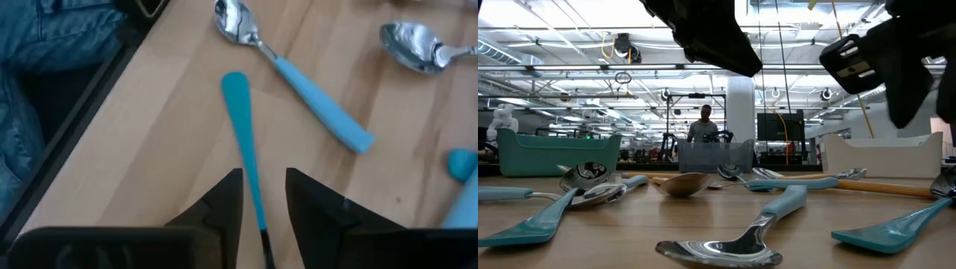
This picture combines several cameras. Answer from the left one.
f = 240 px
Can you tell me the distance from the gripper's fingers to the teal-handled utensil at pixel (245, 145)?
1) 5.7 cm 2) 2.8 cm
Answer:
1) 5.7 cm
